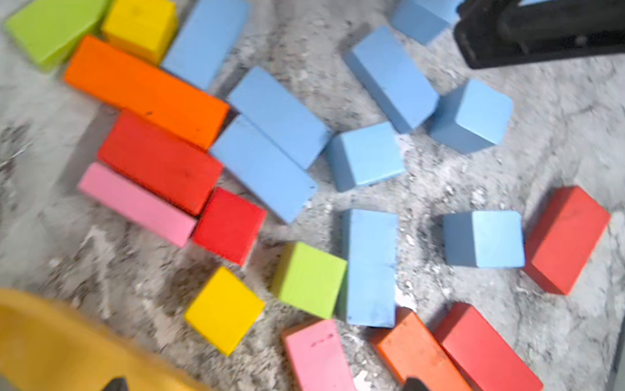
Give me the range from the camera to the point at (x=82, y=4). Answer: 20.7 cm
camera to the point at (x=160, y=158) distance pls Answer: 19.9 cm
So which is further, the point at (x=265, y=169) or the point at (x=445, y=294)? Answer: The point at (x=445, y=294)
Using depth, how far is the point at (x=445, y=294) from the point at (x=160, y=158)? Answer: 18.3 cm
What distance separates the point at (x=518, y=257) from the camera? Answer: 24.9 cm
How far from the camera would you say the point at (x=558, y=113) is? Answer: 30.2 cm
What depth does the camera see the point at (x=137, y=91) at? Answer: 21.2 cm
